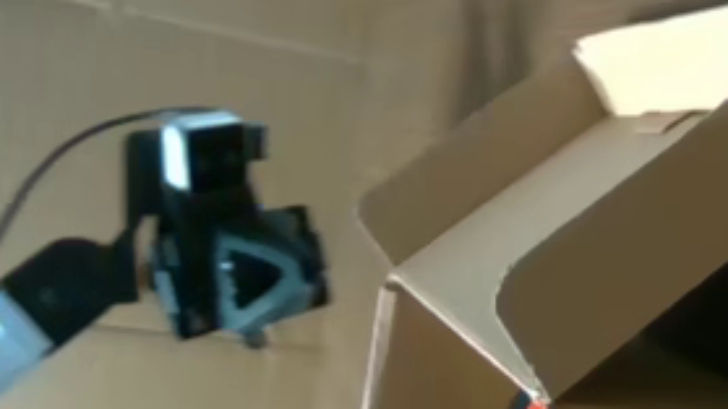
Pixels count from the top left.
Input: Say the depth of the surface at [202, 37]. Tell me briefly.
Output: Roughly 109.8 cm.
Input: How far is the surface at [311, 326] from where the picture was taken? Answer in a sentence.
Output: The surface at [311, 326] sits about 116.0 cm away.
Input: How far apart are the surface at [150, 89] and the surface at [322, 121] in real space, point to point? Tell me briefly.
Output: About 21.0 cm.
Input: In this picture, how far from the camera is the surface at [150, 89]? Answer in a sentence.
Output: It's 109.3 cm away.
Input: The surface at [332, 89] — depth? Tell me briefly.
Output: 113.3 cm from the camera.
Input: does the surface at [118, 76] sit further than 52 cm away from the lens
Output: yes
Input: Checking: how far is the surface at [322, 121] from my camera right now? Tell me briefly.
Output: Around 113.5 cm.
Input: I want to know how far the surface at [202, 37] is from the surface at [277, 199]. Tell me briefly.
Output: Estimated: 21.8 cm.
